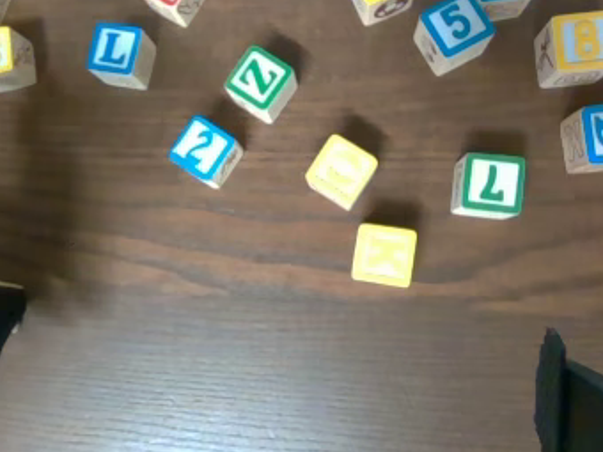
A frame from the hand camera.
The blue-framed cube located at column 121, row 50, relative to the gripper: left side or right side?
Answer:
Left!
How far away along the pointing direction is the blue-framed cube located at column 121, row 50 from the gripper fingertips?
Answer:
The blue-framed cube located at column 121, row 50 is 28.2 cm ahead.
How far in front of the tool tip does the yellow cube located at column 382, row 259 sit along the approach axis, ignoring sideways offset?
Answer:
19.8 cm.
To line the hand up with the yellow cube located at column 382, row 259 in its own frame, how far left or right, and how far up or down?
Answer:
Move the gripper 8.1 cm right and 7.8 cm down.
